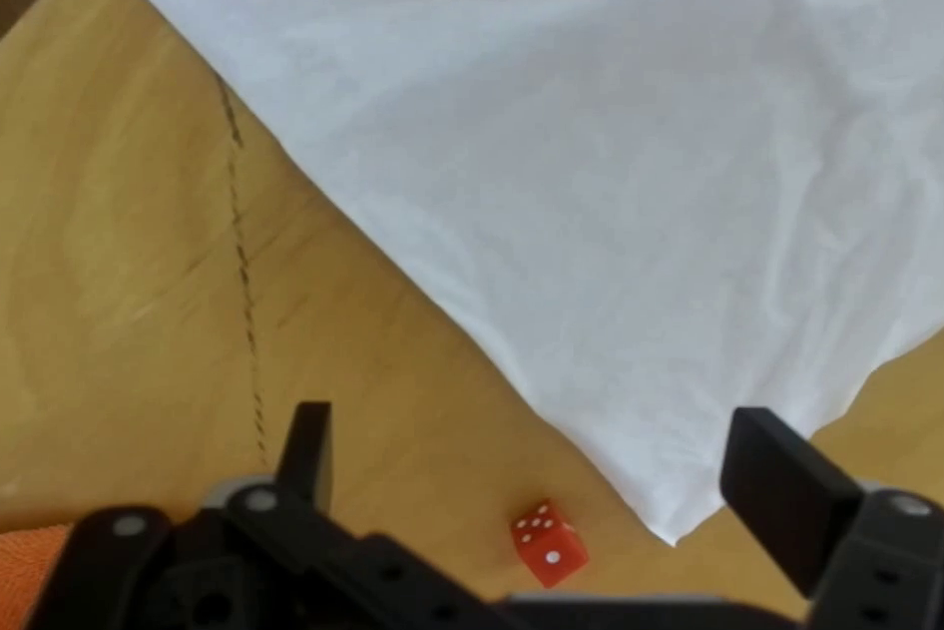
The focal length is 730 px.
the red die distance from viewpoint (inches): 8
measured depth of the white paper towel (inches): 7
